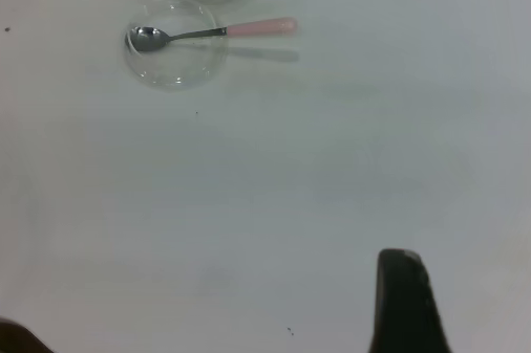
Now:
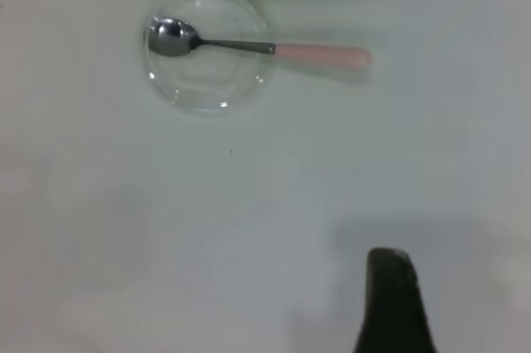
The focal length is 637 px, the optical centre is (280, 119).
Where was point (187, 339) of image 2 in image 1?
[168, 252]
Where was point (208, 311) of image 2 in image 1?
[185, 229]
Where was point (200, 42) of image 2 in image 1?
[168, 38]
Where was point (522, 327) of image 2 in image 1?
[438, 217]
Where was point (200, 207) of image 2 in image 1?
[175, 154]
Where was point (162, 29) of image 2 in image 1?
[140, 31]
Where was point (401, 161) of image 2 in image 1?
[330, 110]
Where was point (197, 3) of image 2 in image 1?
[165, 17]
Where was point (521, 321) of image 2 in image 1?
[436, 212]
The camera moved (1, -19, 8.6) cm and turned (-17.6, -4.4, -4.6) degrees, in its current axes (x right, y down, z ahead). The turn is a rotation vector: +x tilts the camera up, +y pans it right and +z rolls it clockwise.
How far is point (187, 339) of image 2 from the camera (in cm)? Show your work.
Match in image 1: (168, 252)
Lens distortion: small
Without the rotation = (168, 252) rotated by (17.6, 4.4, 4.6) degrees = (217, 47)
Disparity in y = 47 - 339 = -292 px
Pixels from centre = 47 - 119 = -72 px
Depth = (focal length * move down - pixels from centre * move ahead) / disparity = (637 * (-19) - (-72) * 8.6) / (-292) = (-12103 - (-619.2)) / (-292) = -11483.8 / (-292) = 39.3 cm
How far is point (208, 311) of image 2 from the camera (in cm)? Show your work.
Match in image 1: (185, 229)
Lens distortion: small
Without the rotation = (185, 229) rotated by (17.6, 4.4, 4.6) degrees = (235, 26)
Disparity in y = 26 - 311 = -285 px
Pixels from centre = 26 - 119 = -93 px
Depth = (focal length * move down - pixels from centre * move ahead) / disparity = (637 * (-19) - (-93) * 8.6) / (-285) = (-12103 - (-799.8)) / (-285) = -11303.2 / (-285) = 39.7 cm
